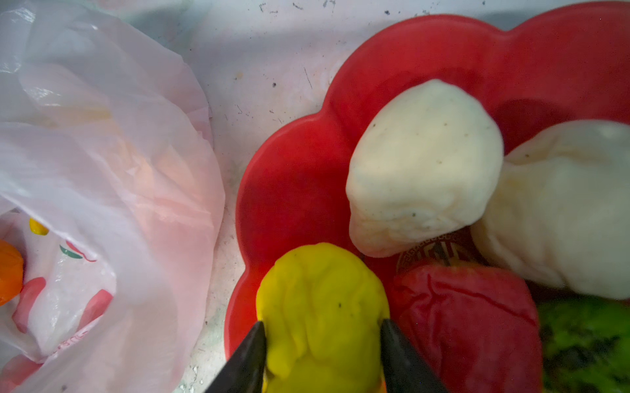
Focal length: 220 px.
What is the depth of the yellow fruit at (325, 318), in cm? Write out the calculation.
Real size ≈ 5.3 cm
Edges: (258, 318), (388, 318)
Apparent size = 388 - 258 = 130 px
Distance = focal length * real size / apparent size = 220 * 5.3 / 130 = 9.0 cm
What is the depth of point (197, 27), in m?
0.19
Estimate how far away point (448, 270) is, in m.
0.10
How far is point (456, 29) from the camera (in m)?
0.10
